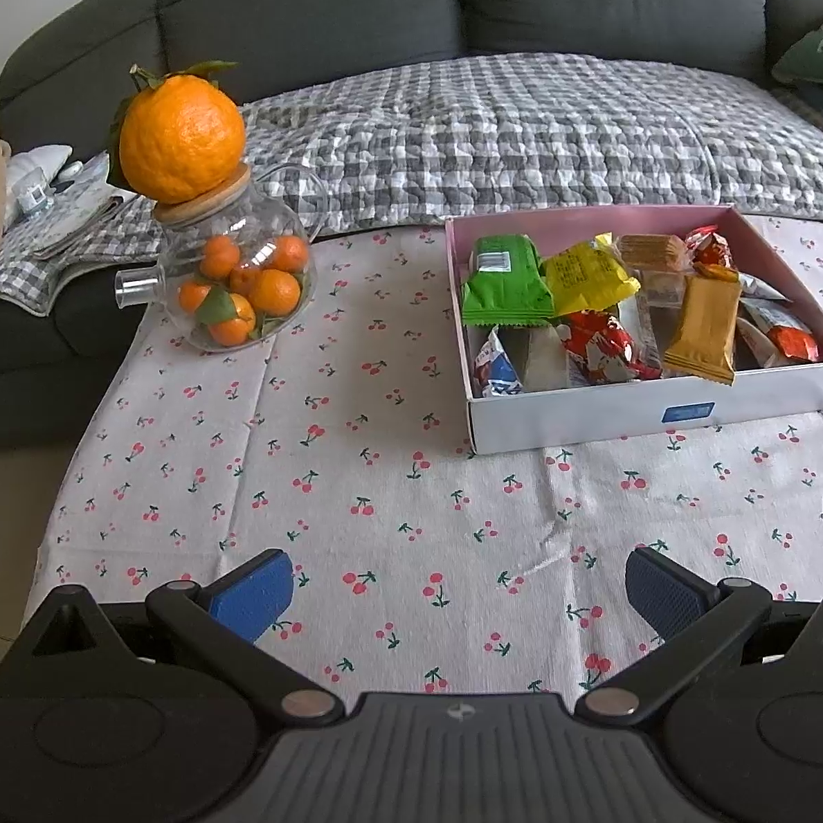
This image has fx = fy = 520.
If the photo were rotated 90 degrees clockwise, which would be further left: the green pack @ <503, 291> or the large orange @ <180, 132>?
the green pack
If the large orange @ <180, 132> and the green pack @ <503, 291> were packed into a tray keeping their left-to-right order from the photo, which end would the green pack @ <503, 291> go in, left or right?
right
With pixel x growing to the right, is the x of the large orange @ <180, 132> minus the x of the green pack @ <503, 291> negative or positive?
negative
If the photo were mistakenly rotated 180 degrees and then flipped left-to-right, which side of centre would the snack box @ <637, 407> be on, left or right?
right
